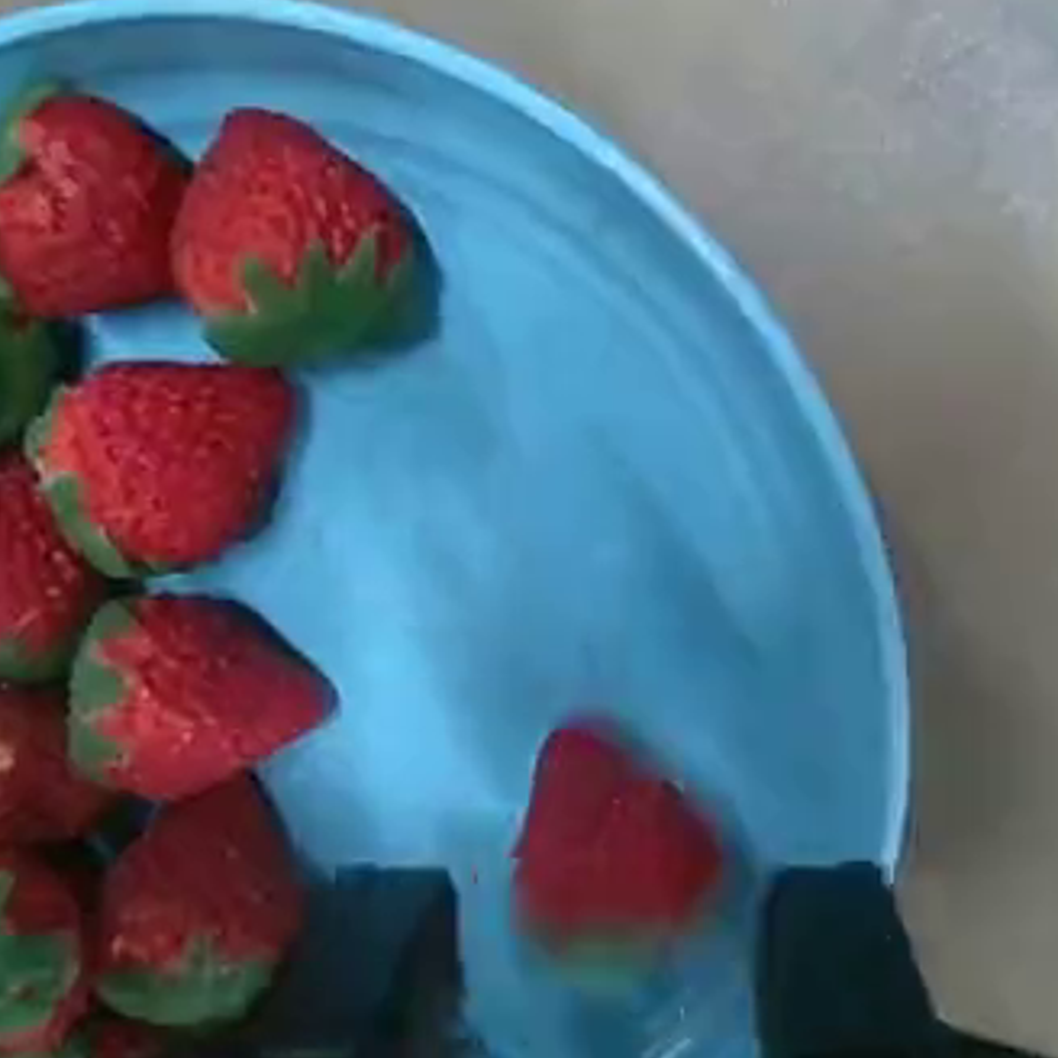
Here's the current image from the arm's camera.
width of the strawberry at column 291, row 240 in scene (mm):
30
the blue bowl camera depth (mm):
188
